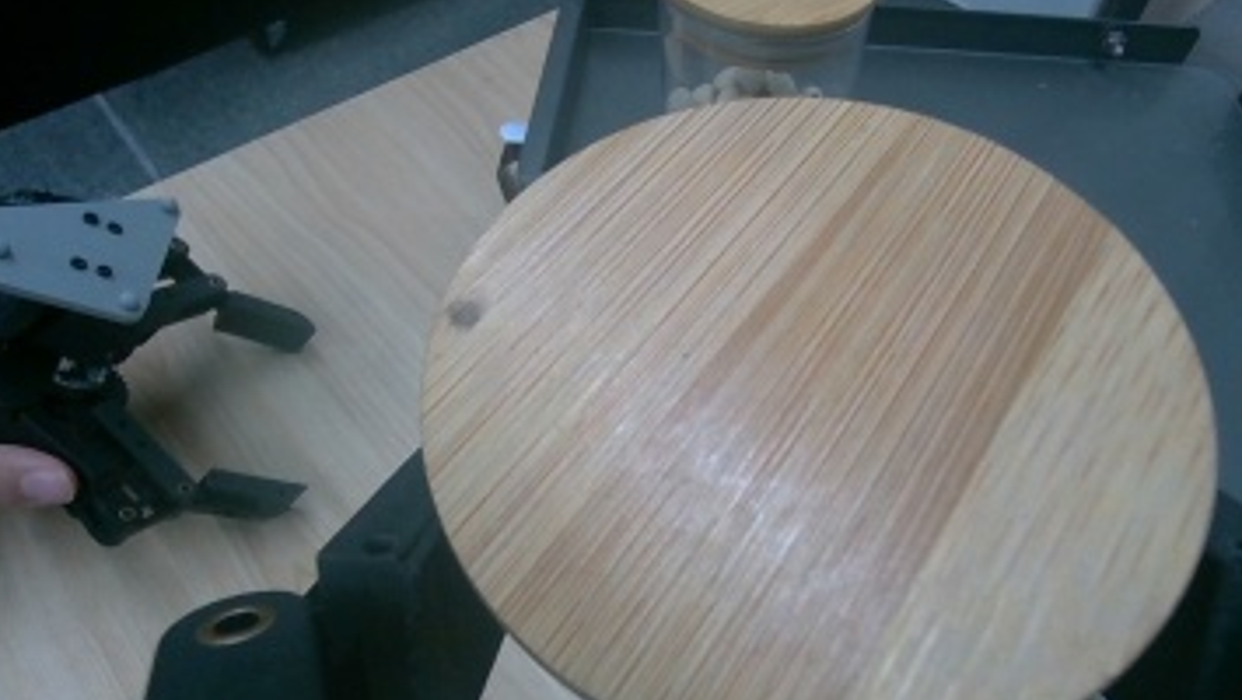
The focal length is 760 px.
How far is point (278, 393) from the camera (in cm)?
36.2
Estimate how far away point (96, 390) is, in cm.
27.5
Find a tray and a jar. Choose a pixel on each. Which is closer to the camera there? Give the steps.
Tray: pixel (1079, 89), depth ≈ 32.3 cm
Jar: pixel (757, 40), depth ≈ 19.9 cm
Comparison: 19.9 < 32.3
Answer: jar
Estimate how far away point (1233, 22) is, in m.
1.88
